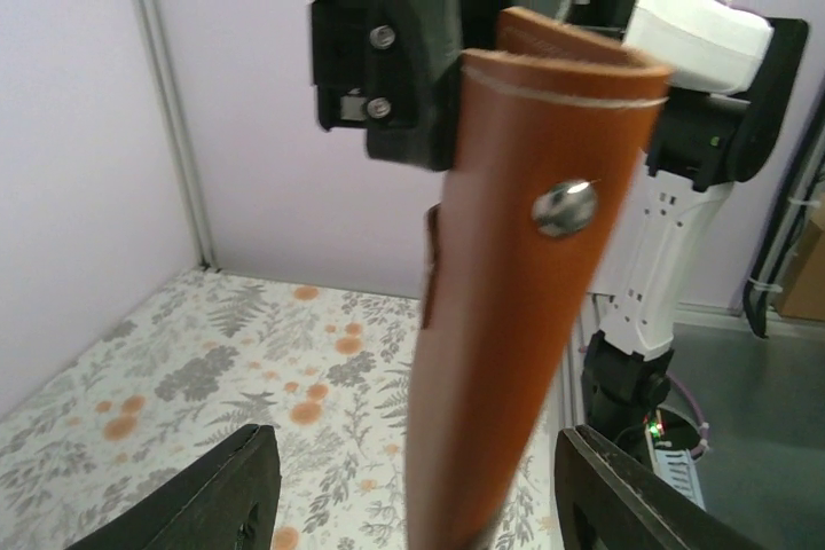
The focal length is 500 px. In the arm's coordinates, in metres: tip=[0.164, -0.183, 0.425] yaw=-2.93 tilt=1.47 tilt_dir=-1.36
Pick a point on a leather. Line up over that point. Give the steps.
Leather: pixel (563, 94)
Going straight down, the gripper lands at: (418, 453)
Offset right in the picture ≈ 0.017 m
Offset up in the picture ≈ -0.005 m, after correcting for the viewing angle (in raw pixels, the point is above the landing spot)
Picture right, in the arm's axes = (cos(yaw), sin(yaw)) = (cos(-2.93), sin(-2.93)) = (-0.978, -0.210)
Picture up, in the arm's axes = (-sin(yaw), cos(yaw)) = (0.210, -0.978)
Move = offset right * picture right + offset up * picture up = 0.017 * (-0.978, -0.210) + (-0.005) * (0.210, -0.978) = (-0.018, 0.001) m
Goal = tip + move = (0.164, -0.183) + (-0.018, 0.001) = (0.146, -0.182) m
Distance to move = sqrt((-0.018)^2 + 0.001^2) = 0.018 m
Lined up before moving (within 0.02 m)? 0.018 < 0.02, so yes
